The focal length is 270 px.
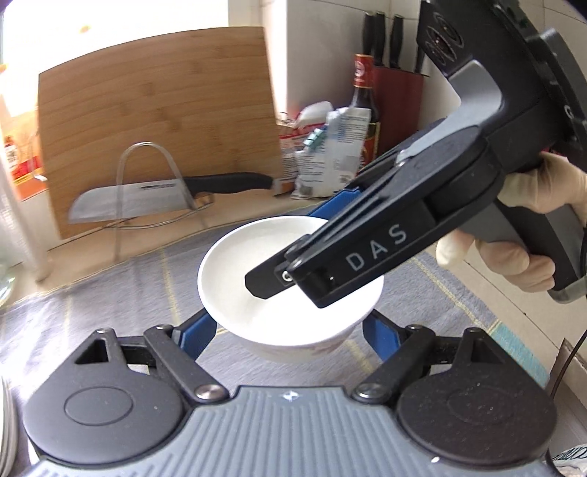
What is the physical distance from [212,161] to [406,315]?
31.3cm

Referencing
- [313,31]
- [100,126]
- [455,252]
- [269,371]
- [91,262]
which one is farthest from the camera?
[313,31]

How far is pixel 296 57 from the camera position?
399 millimetres

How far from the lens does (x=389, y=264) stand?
0.08 metres

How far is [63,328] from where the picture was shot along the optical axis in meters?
0.24

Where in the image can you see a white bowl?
(239, 279)

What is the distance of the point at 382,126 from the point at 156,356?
1.578ft

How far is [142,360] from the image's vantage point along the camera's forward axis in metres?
0.09

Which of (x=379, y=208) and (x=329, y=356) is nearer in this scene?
(x=379, y=208)

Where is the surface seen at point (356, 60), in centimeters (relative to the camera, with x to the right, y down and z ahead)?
(10.8, -30.0, 36.0)

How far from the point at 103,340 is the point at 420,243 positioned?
11.2cm

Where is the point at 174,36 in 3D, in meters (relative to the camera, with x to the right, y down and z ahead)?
(-0.162, -0.292, 0.272)

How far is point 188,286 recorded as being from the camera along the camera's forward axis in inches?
11.93

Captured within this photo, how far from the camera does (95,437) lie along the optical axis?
34 mm

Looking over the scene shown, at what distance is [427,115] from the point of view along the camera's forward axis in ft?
1.48

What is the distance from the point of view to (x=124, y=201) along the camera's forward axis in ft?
1.02

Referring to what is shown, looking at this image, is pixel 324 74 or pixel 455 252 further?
pixel 324 74

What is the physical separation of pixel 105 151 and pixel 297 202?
12.10 inches
